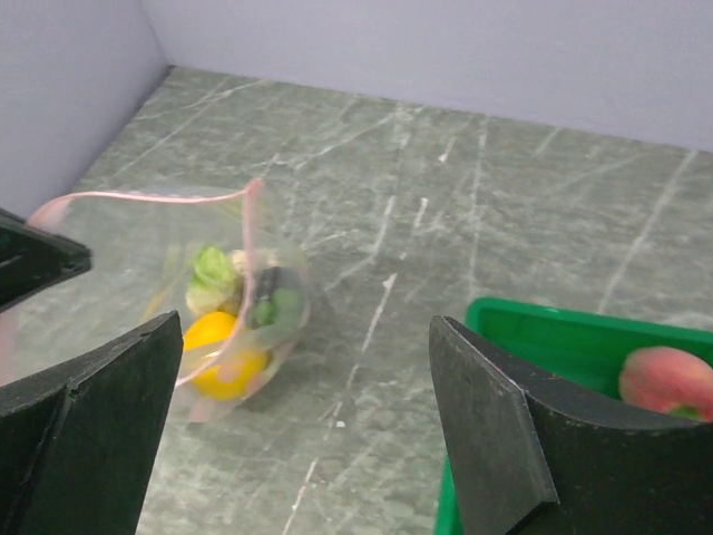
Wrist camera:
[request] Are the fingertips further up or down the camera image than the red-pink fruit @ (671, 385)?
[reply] Up
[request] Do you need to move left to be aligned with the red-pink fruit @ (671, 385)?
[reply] No
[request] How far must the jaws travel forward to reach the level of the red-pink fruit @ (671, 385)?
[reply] Approx. 0.087 m
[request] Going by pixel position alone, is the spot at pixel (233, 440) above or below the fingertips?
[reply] Below
